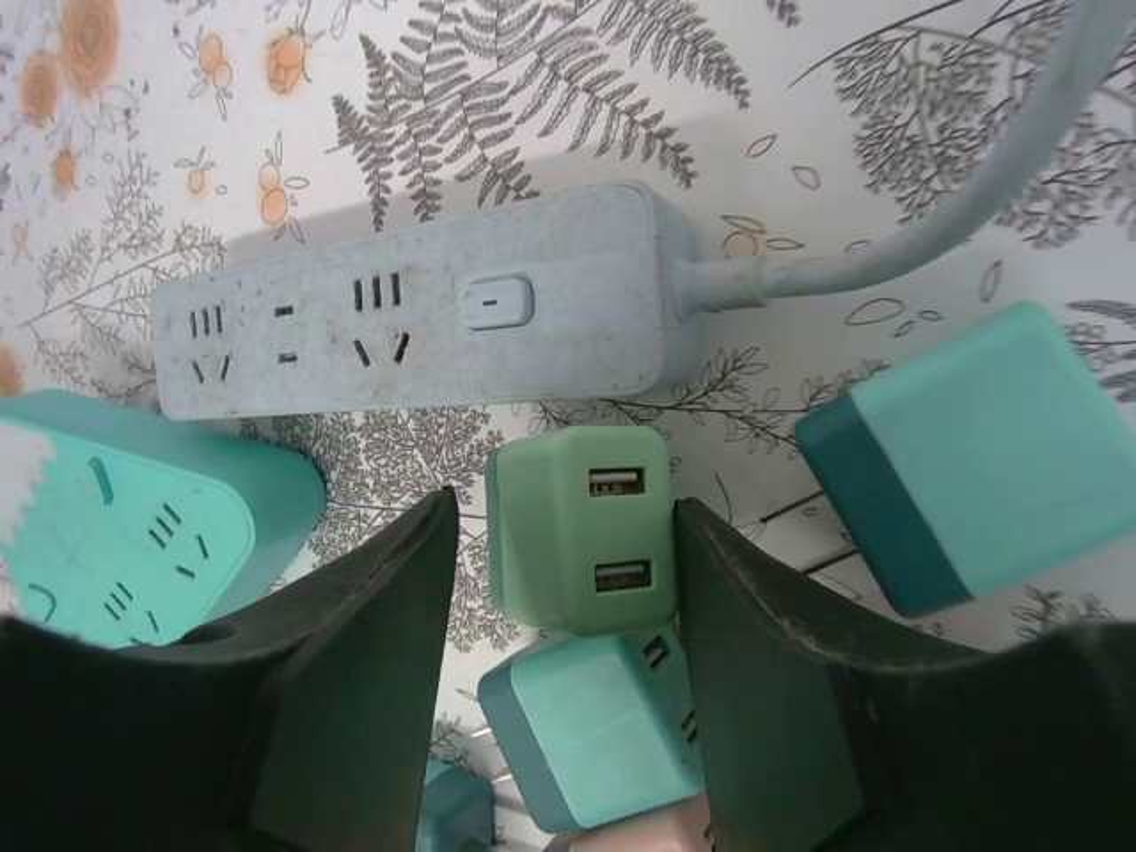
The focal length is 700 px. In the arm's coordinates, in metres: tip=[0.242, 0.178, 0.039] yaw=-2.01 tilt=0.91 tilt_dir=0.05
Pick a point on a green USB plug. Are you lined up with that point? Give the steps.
Green USB plug: pixel (583, 533)
Spot straight below the gripper: (563, 512)
Error right in the image ≈ 0.012 m
Error up in the image ≈ 0.000 m
Image right, in the arm's axes = (cos(yaw), sin(yaw)) = (cos(-2.01), sin(-2.01)) = (-0.425, -0.905)
Image up, in the arm's axes = (-sin(yaw), cos(yaw)) = (0.905, -0.425)
Move = error right × image right + error up × image up = 0.012 × (-0.425, -0.905) + 0.000 × (0.905, -0.425) = (-0.005, -0.011) m
Target = tip + move = (0.242, 0.178) + (-0.005, -0.011) = (0.237, 0.167) m
Length of the move = √((-0.005)² + (-0.011)²) = 0.012 m
Lined up (within 0.02 m)? 0.012 < 0.02, so yes
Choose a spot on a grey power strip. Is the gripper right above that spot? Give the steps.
Grey power strip: pixel (409, 320)
Spot straight below the gripper: (563, 512)
Error right in the image ≈ -0.043 m
Error up in the image ≈ 0.043 m
Image right, in the arm's axes = (cos(yaw), sin(yaw)) = (cos(-2.01), sin(-2.01)) = (-0.425, -0.905)
Image up, in the arm's axes = (-sin(yaw), cos(yaw)) = (0.905, -0.425)
Move = error right × image right + error up × image up = -0.043 × (-0.425, -0.905) + 0.043 × (0.905, -0.425) = (0.057, 0.021) m
Target = tip + move = (0.242, 0.178) + (0.057, 0.021) = (0.299, 0.199) m
Length of the move = √(0.057² + 0.021²) = 0.061 m
Lined up (within 0.02 m)? 0.061 ≥ 0.02, so no
